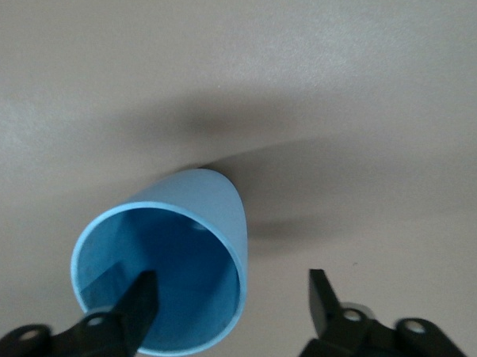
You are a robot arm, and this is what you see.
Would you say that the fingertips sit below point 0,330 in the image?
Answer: No.
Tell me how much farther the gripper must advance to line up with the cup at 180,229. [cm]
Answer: Roughly 7.3 cm.
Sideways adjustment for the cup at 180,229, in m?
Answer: Left: 0.045 m.
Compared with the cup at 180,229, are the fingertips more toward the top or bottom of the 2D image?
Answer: Bottom.
